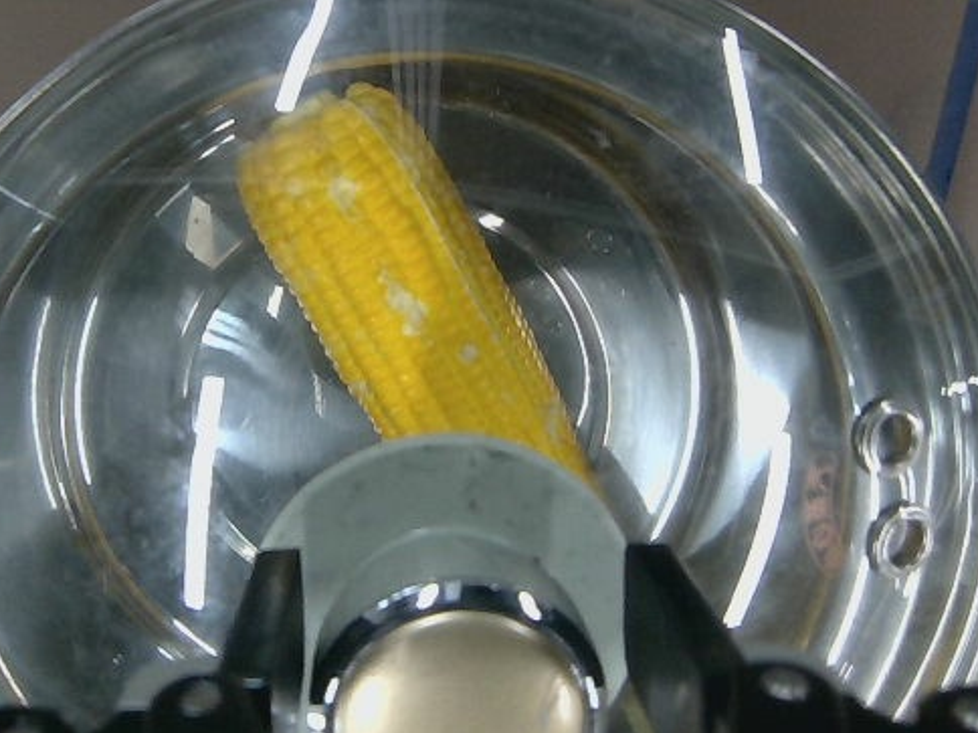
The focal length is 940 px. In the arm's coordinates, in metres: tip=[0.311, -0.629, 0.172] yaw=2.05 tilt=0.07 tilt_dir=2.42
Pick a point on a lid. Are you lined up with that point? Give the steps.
Lid: pixel (102, 396)
Spot straight below the gripper: (461, 594)
Offset right in the picture: about -0.083 m
Offset up in the picture: about 0.014 m
Picture right, in the arm's axes = (cos(yaw), sin(yaw)) = (cos(2.05), sin(2.05)) = (-0.461, 0.887)
Picture up, in the arm's axes = (-sin(yaw), cos(yaw)) = (-0.887, -0.461)
Move = offset right * picture right + offset up * picture up = -0.083 * (-0.461, 0.887) + 0.014 * (-0.887, -0.461) = (0.026, -0.080) m
New position = tip + move = (0.311, -0.629) + (0.026, -0.080) = (0.337, -0.709) m
Distance to move = sqrt(0.026^2 + (-0.080)^2) = 0.084 m
Lined up (within 0.02 m)? 0.084 >= 0.02, so no
